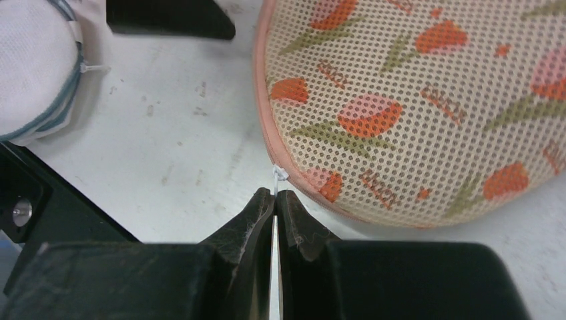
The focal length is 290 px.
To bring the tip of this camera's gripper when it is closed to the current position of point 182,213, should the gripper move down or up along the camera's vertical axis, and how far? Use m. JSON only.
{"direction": "down", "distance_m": 0.028}

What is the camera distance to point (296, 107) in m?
0.15

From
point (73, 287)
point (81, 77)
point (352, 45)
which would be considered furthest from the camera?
point (81, 77)

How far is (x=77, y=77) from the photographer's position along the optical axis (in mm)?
287

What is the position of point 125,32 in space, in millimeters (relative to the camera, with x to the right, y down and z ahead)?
(-99, -81, 182)

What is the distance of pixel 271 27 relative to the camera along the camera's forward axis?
0.17 m

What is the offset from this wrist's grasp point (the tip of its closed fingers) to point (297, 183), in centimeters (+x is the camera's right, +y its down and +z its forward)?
(1.1, -0.6, 0.0)

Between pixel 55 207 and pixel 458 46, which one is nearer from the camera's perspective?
pixel 458 46

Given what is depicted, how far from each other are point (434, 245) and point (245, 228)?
0.214ft

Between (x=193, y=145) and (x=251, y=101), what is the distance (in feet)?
0.21

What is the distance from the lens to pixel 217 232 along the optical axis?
0.09m

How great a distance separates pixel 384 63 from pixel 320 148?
0.176 ft

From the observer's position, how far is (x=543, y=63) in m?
0.13

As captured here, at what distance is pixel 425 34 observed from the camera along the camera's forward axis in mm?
143

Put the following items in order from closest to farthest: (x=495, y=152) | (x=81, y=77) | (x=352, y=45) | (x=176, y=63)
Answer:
1. (x=495, y=152)
2. (x=352, y=45)
3. (x=176, y=63)
4. (x=81, y=77)

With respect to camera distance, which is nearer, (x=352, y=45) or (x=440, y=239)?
(x=352, y=45)

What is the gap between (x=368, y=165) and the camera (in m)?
0.14

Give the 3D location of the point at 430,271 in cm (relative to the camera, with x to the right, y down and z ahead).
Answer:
(1.6, 1.2, 3.1)

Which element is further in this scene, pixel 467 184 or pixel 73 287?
pixel 467 184

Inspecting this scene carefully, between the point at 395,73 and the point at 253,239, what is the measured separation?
0.355 ft

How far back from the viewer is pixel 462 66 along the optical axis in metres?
0.13

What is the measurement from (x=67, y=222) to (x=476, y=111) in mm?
360

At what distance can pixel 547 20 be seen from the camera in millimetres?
129

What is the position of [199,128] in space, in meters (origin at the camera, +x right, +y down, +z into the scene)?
(-0.071, -0.027, 0.253)

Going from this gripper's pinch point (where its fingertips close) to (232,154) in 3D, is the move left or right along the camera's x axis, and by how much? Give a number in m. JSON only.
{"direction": "left", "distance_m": 0.036}

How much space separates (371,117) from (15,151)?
16.24 inches

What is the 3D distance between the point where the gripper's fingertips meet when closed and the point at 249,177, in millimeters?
82
